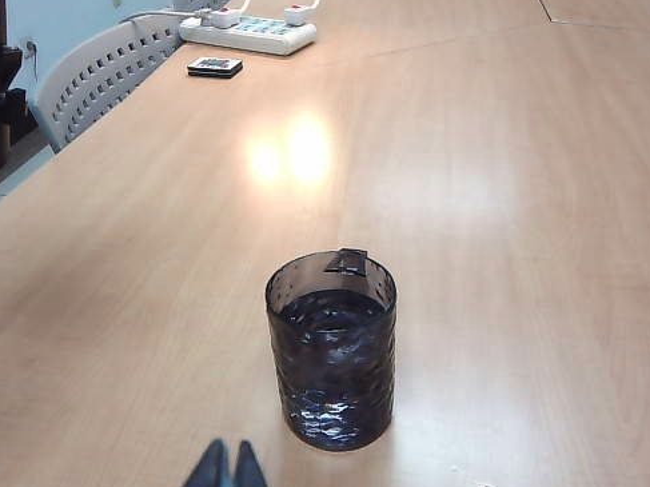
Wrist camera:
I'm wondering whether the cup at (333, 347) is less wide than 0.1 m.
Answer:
yes
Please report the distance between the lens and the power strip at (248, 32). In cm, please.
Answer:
Looks like 112.6 cm.
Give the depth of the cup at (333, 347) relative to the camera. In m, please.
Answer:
The cup at (333, 347) sits about 0.332 m away.
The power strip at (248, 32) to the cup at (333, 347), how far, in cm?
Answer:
roughly 89.9 cm
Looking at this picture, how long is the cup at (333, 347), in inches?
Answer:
4.8 in.
